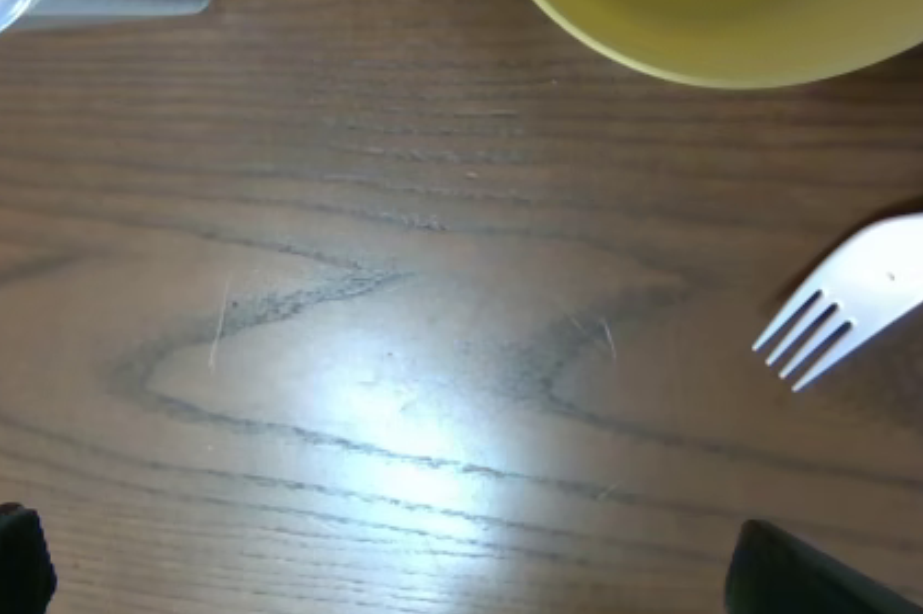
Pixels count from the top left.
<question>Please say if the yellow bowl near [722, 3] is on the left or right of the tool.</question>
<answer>Should be right.</answer>
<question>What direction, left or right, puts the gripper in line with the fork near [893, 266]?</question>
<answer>Confirmed: right.</answer>
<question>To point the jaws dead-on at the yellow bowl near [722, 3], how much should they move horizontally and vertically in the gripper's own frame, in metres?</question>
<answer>You'd move 0.08 metres to the right and 0.07 metres up.</answer>
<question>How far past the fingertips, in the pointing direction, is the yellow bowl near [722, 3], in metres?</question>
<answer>Approximately 0.12 metres.</answer>
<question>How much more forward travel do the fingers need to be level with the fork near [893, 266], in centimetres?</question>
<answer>10 centimetres more.</answer>
